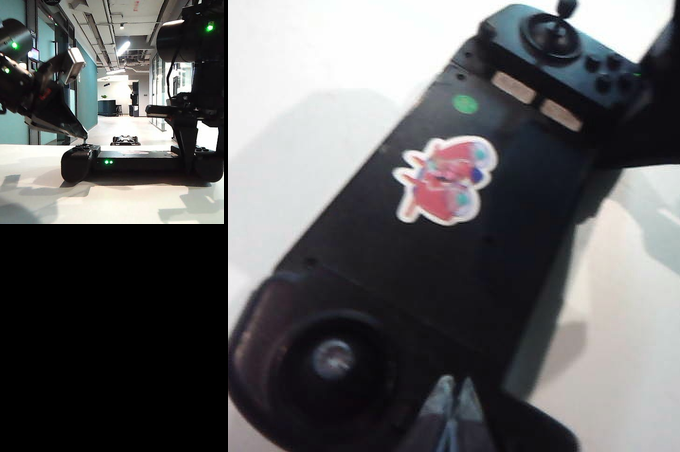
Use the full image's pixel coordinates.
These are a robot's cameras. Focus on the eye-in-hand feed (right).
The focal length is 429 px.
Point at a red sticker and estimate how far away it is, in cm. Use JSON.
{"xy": [444, 179], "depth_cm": 16.3}
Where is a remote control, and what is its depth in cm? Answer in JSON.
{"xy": [470, 234], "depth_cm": 15.5}
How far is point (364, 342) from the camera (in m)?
0.118
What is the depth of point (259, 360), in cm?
11.0
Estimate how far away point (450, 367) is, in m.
0.127
